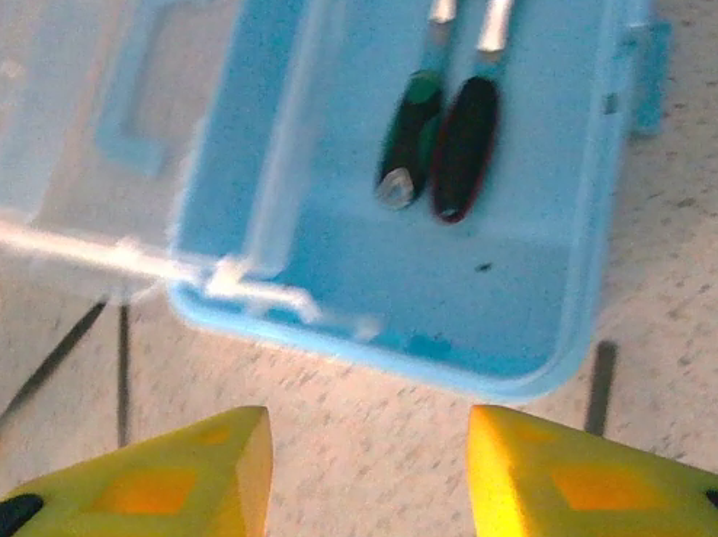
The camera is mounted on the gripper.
### How big is the sideways gap from the hand to the box at pixel (532,292), and which way?
6.9 cm right.

### How much more forward travel do the fingers need to be level with the box at pixel (532,292)?
Approx. 13.0 cm.

